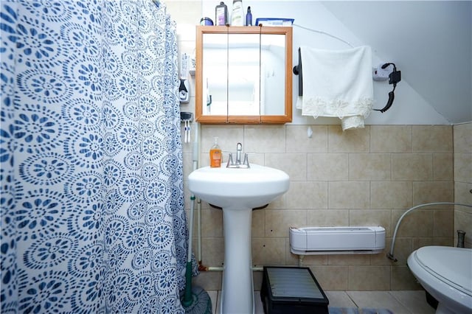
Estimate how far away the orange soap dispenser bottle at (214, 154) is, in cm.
101.6
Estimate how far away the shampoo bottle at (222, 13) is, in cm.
102.9
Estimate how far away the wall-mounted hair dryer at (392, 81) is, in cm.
107.0
